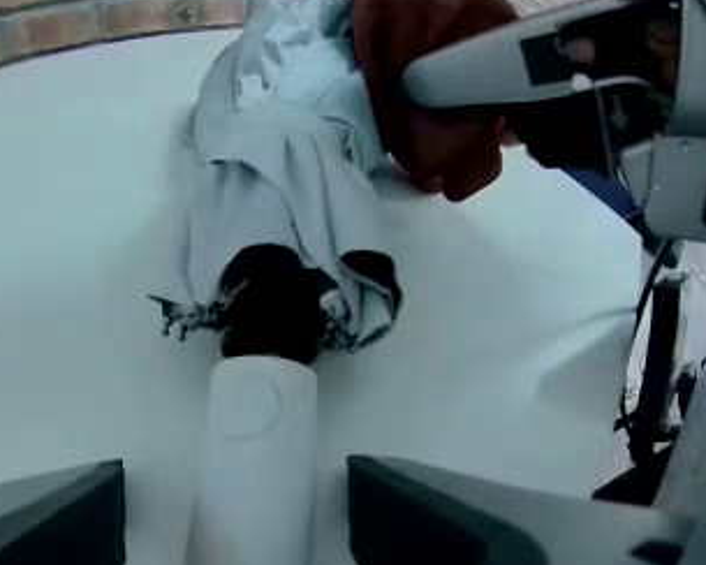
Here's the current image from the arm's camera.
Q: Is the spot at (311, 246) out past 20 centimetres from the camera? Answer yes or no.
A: no
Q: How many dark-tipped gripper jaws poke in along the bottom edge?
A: Two
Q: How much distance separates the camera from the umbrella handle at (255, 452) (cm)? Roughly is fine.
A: It's roughly 7 centimetres from the lens.
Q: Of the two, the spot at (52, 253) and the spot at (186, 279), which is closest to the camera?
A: Closer: the spot at (186, 279)
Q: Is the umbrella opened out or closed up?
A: It is closed, with its fabric hanging in loose folds.
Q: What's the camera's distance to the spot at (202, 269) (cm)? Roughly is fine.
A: About 9 centimetres from the camera.
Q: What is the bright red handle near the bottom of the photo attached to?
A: The handle is actually white, and it's attached to the bunched-up pale grey fabric by a black section.
